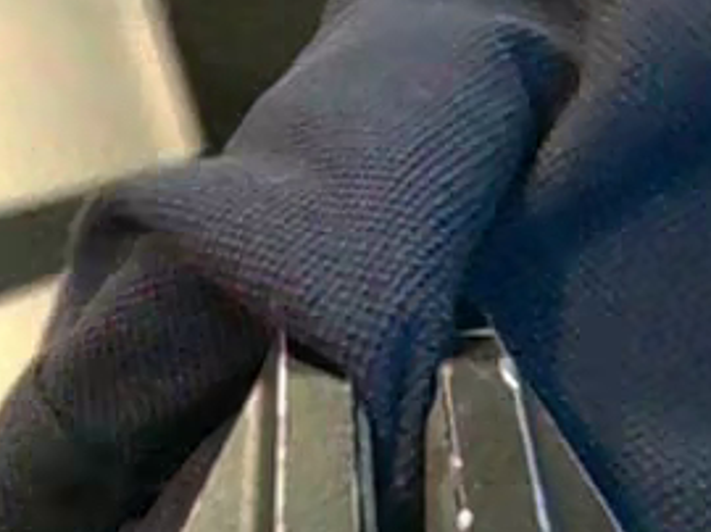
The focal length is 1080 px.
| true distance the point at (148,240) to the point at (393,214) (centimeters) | 3 |
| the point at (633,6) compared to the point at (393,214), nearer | point at (393,214) |
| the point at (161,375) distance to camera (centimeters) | 10 |
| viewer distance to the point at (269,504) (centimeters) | 8 |
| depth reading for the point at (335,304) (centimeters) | 9 |
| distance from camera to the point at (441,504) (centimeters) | 8 |
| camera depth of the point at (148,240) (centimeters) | 11 |
